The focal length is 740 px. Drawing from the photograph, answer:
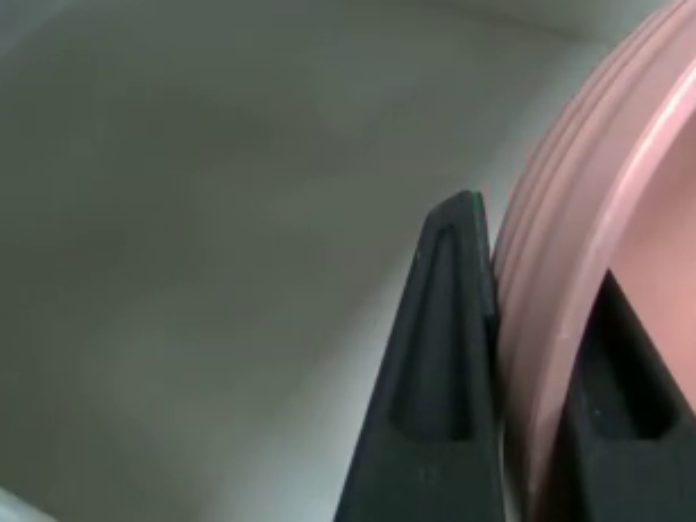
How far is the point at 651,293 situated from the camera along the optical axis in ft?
0.518

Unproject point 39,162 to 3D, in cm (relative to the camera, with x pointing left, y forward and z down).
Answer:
(21.2, 55.5, -6.9)

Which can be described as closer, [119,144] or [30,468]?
[30,468]

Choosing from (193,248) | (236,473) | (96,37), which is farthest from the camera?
(96,37)

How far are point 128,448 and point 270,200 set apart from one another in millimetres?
168

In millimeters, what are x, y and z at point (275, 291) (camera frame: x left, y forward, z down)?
(38, 416, 17)

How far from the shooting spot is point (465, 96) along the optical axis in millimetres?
489

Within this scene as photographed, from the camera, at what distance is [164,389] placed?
1.282 ft

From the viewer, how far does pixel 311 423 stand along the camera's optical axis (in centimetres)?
35.4

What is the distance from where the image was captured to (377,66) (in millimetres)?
538

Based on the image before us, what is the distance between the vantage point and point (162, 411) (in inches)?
15.01

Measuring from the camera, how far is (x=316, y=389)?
0.366 meters

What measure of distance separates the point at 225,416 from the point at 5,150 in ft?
1.041

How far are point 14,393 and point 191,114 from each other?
0.757 feet

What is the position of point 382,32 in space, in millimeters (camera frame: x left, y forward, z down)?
(-27, 567, -172)

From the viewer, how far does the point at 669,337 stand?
16.3 cm

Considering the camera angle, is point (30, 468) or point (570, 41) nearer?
point (30, 468)

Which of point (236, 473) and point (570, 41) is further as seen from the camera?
point (570, 41)

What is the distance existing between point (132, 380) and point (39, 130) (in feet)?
0.879

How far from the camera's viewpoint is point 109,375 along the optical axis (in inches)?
15.99

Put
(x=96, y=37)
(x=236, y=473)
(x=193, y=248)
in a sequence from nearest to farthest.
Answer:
(x=236, y=473) < (x=193, y=248) < (x=96, y=37)

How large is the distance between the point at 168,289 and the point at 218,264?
3.1cm

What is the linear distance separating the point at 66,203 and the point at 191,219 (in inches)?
3.87
